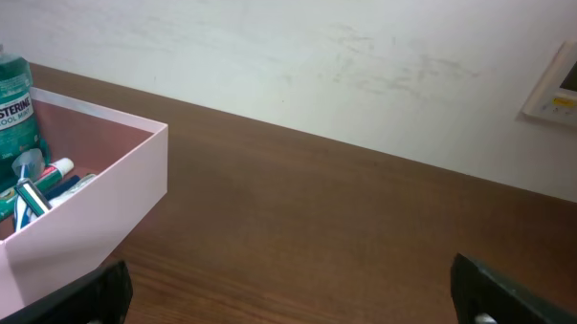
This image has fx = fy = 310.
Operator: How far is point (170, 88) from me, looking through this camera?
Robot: Roughly 631 mm from the viewpoint.
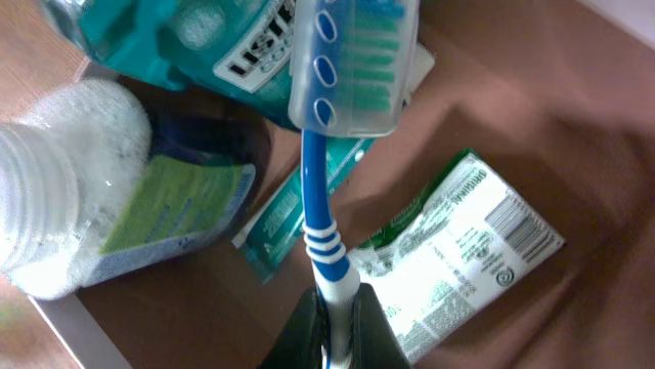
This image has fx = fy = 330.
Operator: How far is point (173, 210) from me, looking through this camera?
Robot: Roughly 131 mm from the viewpoint.
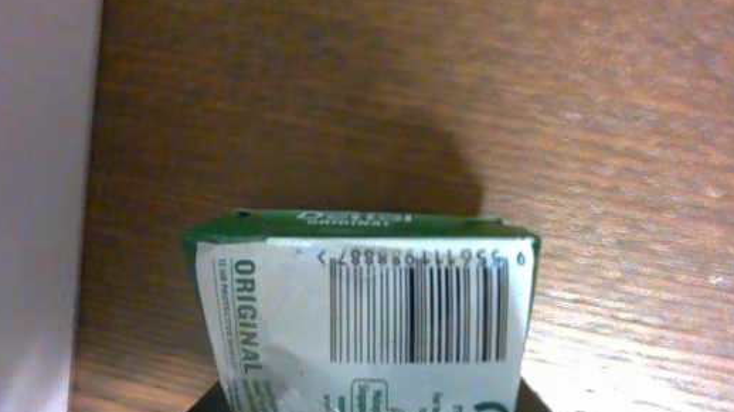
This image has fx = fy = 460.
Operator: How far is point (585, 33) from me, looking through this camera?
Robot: Roughly 89 mm from the viewpoint.
